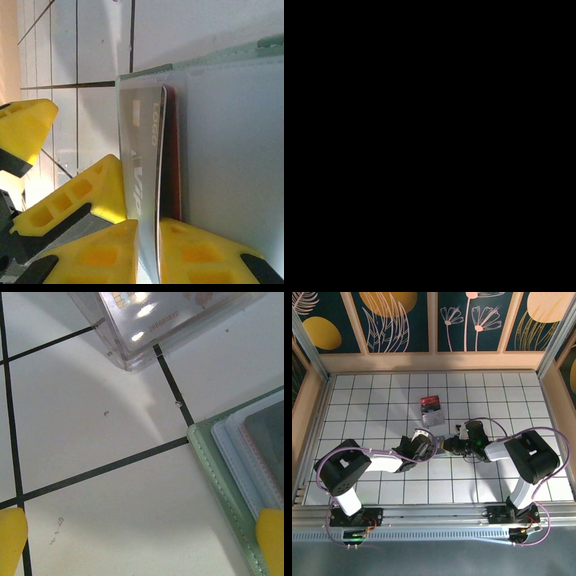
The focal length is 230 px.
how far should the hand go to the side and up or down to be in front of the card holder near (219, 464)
Adjust 0.04 meters right and 0.01 meters up.
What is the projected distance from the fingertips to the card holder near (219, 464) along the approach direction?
The card holder near (219, 464) is 0.02 meters ahead.
